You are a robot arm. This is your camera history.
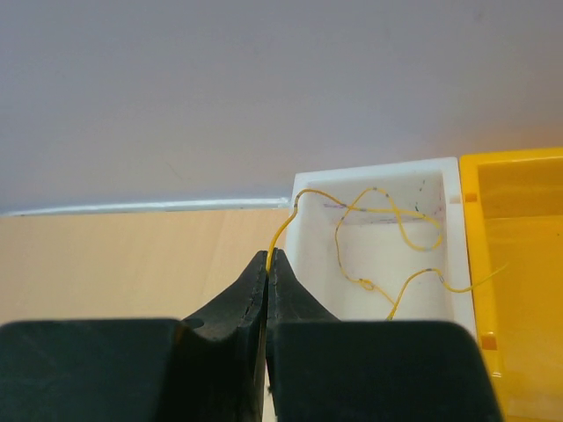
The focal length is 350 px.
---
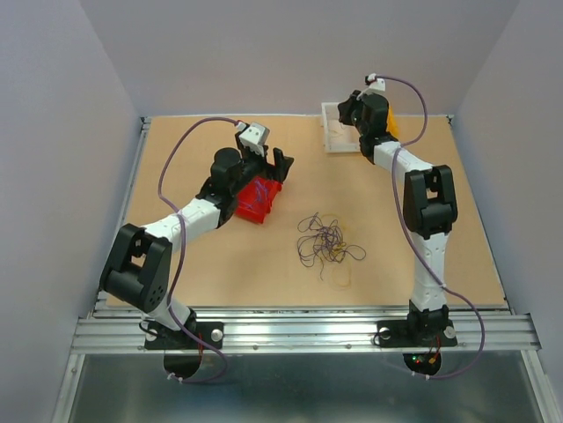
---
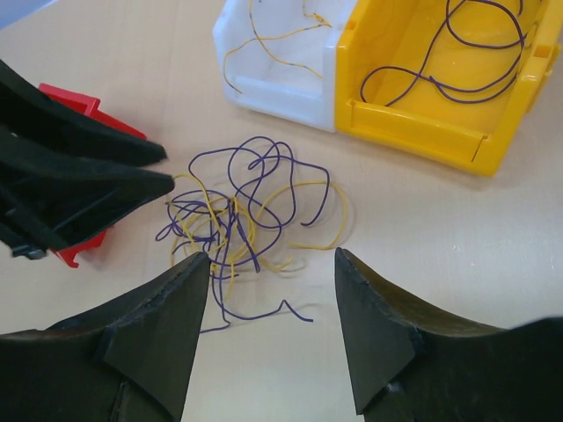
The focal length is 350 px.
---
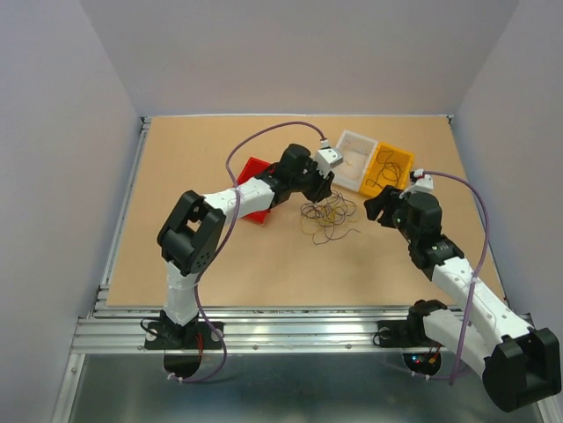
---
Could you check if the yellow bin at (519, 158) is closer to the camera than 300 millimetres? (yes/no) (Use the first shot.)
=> yes
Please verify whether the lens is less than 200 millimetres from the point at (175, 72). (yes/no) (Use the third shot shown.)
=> no
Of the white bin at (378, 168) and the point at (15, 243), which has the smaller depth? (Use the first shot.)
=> the white bin at (378, 168)
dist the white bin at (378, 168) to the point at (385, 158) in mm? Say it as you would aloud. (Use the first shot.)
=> twenty-eight millimetres
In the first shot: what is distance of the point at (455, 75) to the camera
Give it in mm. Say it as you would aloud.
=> two hundred seven millimetres
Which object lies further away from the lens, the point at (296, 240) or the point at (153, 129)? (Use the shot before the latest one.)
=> the point at (153, 129)
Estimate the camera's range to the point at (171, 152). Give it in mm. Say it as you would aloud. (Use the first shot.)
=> three hundred forty-two millimetres
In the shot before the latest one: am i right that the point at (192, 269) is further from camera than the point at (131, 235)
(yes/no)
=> no
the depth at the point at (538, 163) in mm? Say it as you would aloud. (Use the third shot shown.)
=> two hundred thirty-eight millimetres
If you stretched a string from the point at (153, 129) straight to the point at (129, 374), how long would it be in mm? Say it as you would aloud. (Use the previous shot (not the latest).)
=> three hundred eighty-eight millimetres
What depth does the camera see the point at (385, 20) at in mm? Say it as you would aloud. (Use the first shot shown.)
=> one hundred eighty-five millimetres
